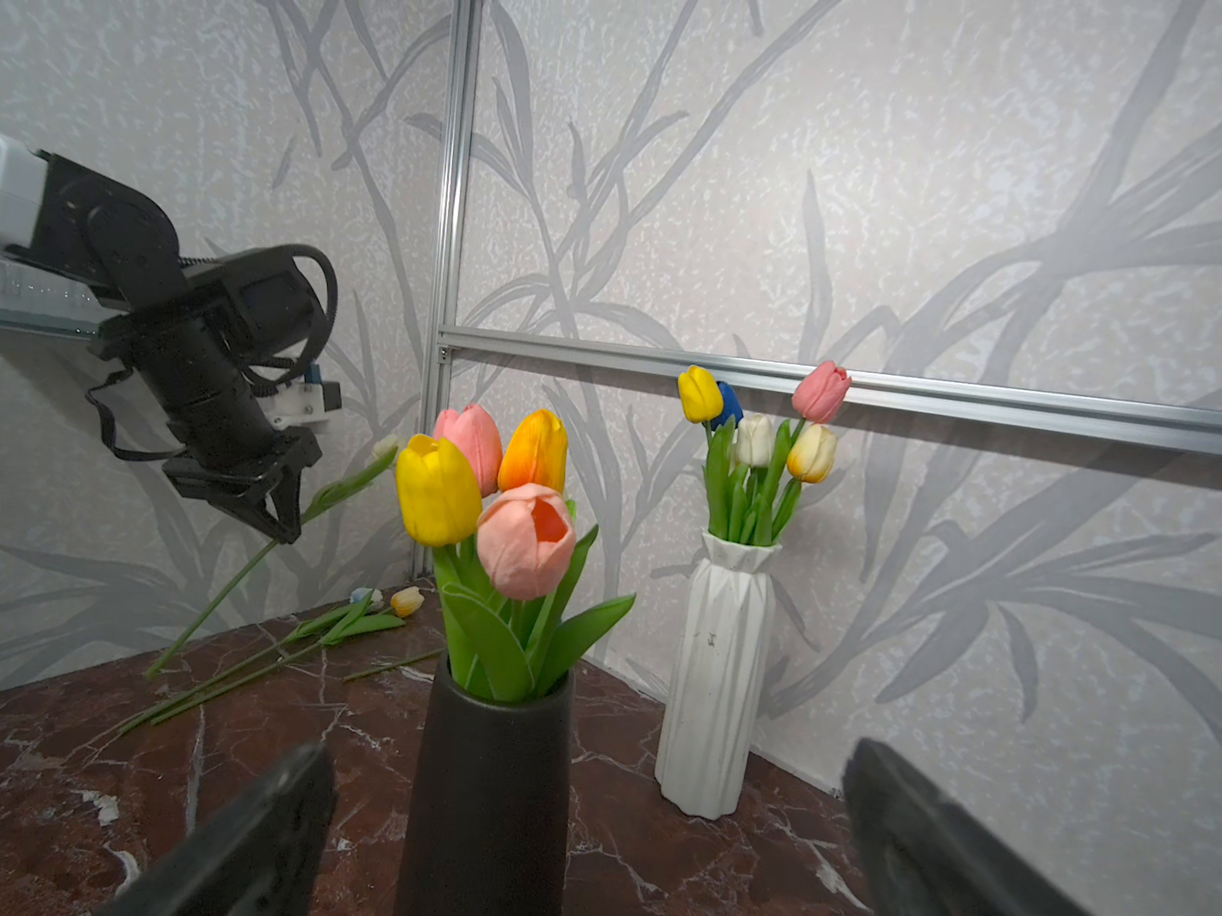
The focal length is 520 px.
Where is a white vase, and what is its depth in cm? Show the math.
Position in the image: (729, 612)
Endpoints: (691, 813), (742, 545)
Size in the image = sqrt((742 - 691)**2 + (813 - 545)**2) = 273 px
Actual size ~ 23.9 cm
Depth = focal length * actual size / size in the image = 520 * 23.9 / 273 = 45.5 cm
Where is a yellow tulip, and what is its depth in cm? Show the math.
Position in the image: (435, 474)
Endpoints: (427, 436), (448, 543)
Size in the image = sqrt((448 - 427)**2 + (543 - 436)**2) = 109 px
Actual size ~ 4.3 cm
Depth = focal length * actual size / size in the image = 520 * 4.3 / 109 = 20.5 cm
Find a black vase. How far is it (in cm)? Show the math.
Position in the image: (482, 873)
Endpoints: (411, 791), (568, 806)
Size in the image = sqrt((568 - 411)**2 + (806 - 791)**2) = 158 px
Actual size ~ 7.8 cm
Depth = focal length * actual size / size in the image = 520 * 7.8 / 158 = 25.7 cm
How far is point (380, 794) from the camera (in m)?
0.45
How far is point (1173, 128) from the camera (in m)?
0.40
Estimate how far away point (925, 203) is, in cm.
50.0
